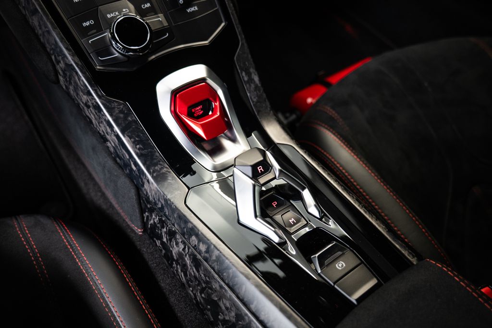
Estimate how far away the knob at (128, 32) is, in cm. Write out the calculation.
Edge pixels: (109, 34), (152, 34)
Real size ≈ 4.7 cm
Apparent size = 152 − 109 = 43 px
Focal length ≈ 380 px
Depth = focal length × real size ÷ apparent size = 380 × 4.7 ÷ 43 = 41.5 cm
